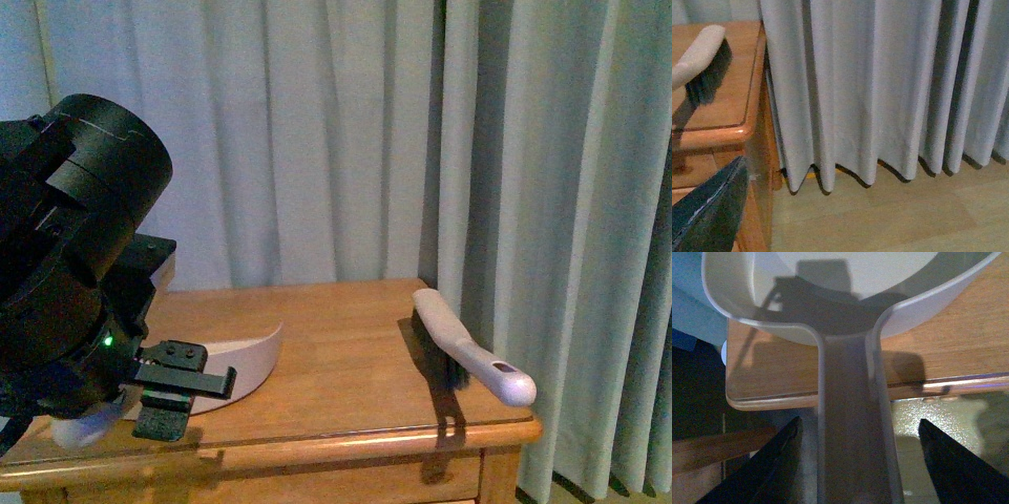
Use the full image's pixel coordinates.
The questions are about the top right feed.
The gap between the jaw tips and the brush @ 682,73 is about 0.35 m.
